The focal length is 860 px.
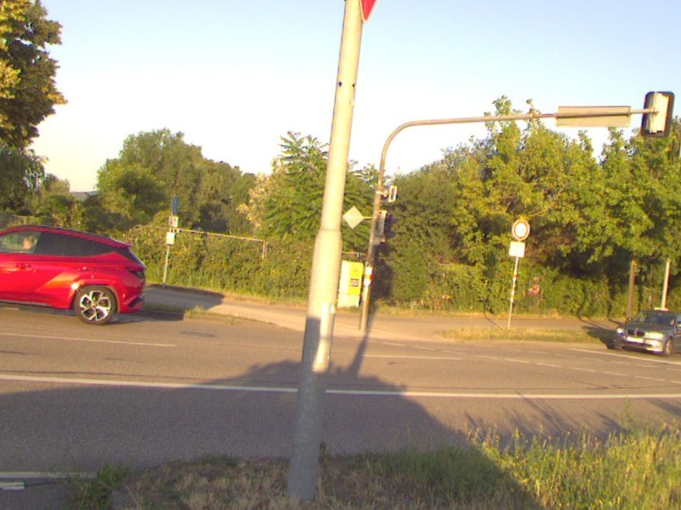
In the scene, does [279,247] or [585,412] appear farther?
[279,247]

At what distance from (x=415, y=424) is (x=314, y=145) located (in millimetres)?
24831

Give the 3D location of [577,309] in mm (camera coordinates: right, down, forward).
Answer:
(11873, 2644, 42593)

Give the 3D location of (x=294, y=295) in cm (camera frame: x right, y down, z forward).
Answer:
(-159, 138, 3015)

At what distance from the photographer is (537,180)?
3653 cm

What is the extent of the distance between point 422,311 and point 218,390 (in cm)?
2440

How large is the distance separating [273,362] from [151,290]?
378 centimetres

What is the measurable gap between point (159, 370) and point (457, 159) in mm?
26082

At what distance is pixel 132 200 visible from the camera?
72.2 m

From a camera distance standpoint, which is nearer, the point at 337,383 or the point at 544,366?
the point at 337,383

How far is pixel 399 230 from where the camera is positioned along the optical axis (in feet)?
106

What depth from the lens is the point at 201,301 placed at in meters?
24.8

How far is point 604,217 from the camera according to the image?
33.2m

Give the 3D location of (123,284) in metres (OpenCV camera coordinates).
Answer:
(-3.94, 0.52, 15.75)

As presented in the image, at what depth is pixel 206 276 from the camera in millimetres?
30555

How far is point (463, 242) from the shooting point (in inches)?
1481

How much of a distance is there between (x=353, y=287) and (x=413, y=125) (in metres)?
7.00

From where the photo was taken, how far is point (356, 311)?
27.3m

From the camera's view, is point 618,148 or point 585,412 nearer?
point 585,412

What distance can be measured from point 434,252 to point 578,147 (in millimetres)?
6784

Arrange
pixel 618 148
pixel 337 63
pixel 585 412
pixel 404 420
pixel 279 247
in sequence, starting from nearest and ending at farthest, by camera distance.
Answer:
pixel 337 63, pixel 404 420, pixel 585 412, pixel 279 247, pixel 618 148

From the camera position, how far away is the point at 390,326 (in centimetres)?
2448

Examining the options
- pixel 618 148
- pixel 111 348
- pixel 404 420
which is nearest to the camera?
pixel 404 420
